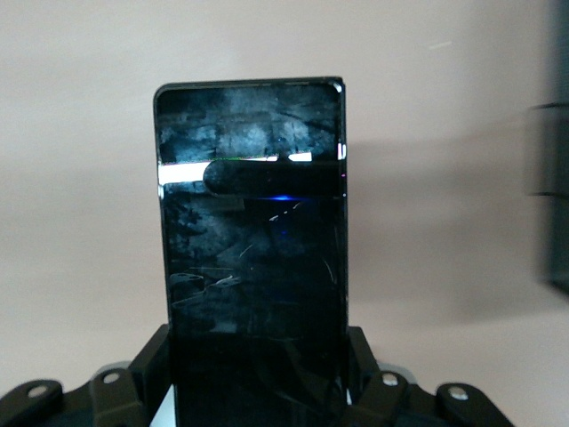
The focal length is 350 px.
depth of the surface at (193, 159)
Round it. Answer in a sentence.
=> The distance between the lens and the surface at (193, 159) is 14 centimetres.
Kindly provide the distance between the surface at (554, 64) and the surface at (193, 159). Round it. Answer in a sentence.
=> Measured point to point, the surface at (554, 64) and the surface at (193, 159) are 37 centimetres apart.
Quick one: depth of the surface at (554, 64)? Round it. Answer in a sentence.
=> In camera coordinates, the surface at (554, 64) has a depth of 32 centimetres.
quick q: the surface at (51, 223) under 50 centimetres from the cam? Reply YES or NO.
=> YES
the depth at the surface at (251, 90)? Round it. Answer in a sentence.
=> The surface at (251, 90) sits 13 centimetres from the camera.
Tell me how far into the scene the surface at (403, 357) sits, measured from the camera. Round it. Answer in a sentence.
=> The surface at (403, 357) lies at roughly 40 centimetres from the camera.
